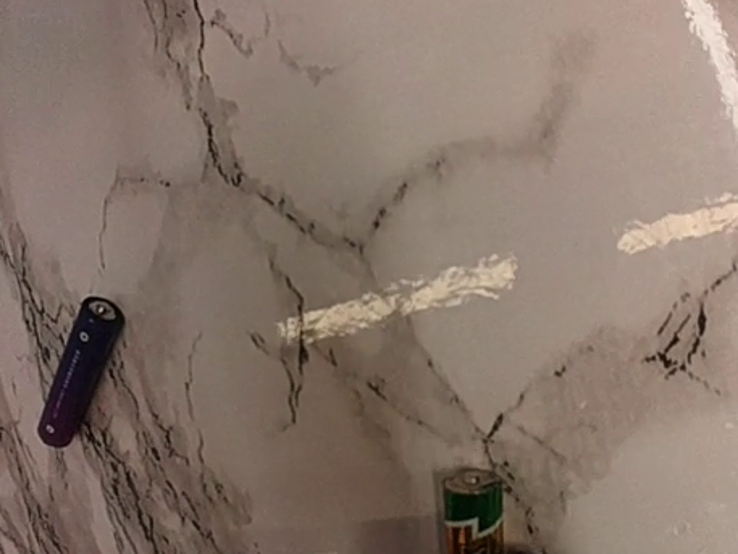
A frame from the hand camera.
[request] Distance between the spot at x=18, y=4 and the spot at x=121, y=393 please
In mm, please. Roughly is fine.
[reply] 126 millimetres
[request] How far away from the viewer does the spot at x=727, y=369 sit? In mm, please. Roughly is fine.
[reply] 76 millimetres
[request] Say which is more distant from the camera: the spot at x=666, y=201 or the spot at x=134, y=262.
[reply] the spot at x=134, y=262
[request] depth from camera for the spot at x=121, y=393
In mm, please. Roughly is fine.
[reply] 122 millimetres
